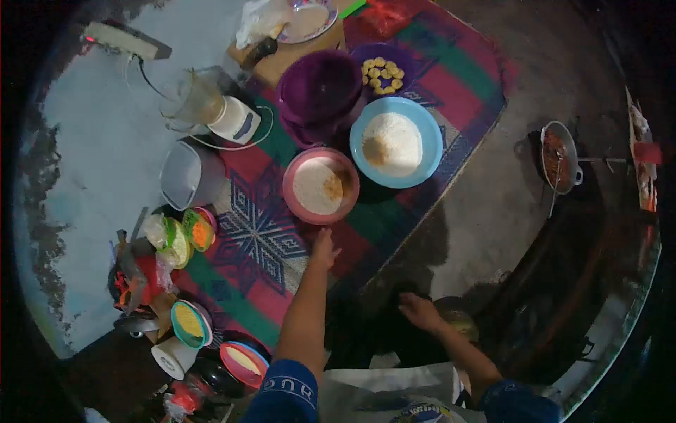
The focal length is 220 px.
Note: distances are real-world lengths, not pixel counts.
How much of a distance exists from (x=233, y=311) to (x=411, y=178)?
959 mm

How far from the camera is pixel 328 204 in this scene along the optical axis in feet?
2.403

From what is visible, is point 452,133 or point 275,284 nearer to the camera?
point 452,133

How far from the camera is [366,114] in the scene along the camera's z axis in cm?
65.7

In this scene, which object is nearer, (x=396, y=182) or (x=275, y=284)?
(x=396, y=182)

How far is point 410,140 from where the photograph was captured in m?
0.677

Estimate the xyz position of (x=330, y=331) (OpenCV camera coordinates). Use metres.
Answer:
(-0.063, 0.493, 0.799)

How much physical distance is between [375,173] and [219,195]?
2.057 ft

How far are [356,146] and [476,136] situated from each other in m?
0.478

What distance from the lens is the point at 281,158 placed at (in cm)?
77.8

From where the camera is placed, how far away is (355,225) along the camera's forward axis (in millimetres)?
752

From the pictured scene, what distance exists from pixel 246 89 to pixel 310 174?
493mm

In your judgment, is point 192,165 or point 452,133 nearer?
point 192,165

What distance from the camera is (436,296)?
2.636 feet

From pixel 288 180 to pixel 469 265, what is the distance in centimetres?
77.6

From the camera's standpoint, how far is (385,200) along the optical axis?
72.7 cm

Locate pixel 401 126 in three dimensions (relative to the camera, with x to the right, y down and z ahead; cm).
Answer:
(18.7, -28.3, 67.0)

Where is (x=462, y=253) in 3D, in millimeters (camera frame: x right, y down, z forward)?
(466, 167, 769)

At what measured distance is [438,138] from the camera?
0.628m

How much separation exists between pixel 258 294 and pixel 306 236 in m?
0.343

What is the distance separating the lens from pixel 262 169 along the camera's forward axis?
2.575 feet
